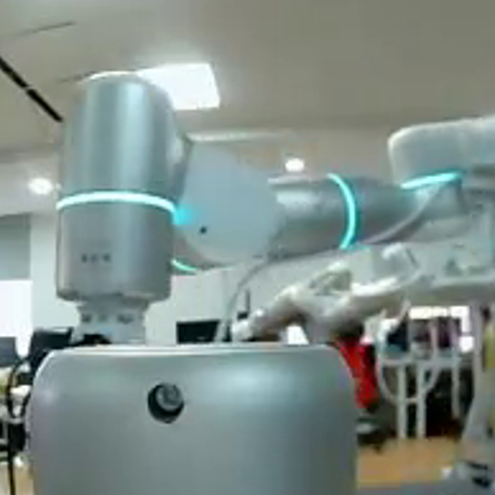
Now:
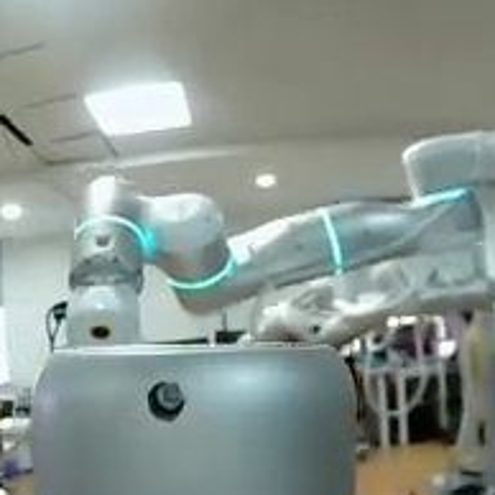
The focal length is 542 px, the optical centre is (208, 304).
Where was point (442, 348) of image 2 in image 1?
[462, 343]
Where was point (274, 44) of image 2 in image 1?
[302, 28]
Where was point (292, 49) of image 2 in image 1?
[320, 34]
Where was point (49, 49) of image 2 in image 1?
[79, 27]
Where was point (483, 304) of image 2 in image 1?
out of view
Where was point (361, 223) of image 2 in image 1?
moved
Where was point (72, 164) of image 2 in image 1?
hidden
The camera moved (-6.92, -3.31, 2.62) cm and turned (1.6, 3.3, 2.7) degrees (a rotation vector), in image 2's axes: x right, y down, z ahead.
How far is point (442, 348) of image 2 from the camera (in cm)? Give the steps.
Same point in image 1: (462, 343)
Lens distortion: too large to triangulate
Depth by eye: about 473.5 cm
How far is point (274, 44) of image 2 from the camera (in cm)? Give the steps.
Same point in image 1: (302, 28)
Lens distortion: too large to triangulate
Depth by eye: about 270.1 cm
